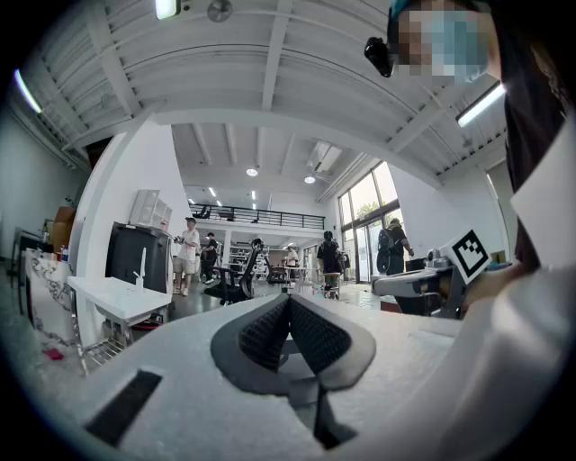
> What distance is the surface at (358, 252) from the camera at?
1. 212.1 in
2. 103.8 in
1
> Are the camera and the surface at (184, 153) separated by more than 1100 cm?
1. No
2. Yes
1
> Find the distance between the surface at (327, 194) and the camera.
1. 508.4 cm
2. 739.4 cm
2
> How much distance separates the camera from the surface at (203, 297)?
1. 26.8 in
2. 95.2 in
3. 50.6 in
2
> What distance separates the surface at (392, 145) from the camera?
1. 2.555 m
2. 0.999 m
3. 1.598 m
3
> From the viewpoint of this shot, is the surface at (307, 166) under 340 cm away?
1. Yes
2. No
2
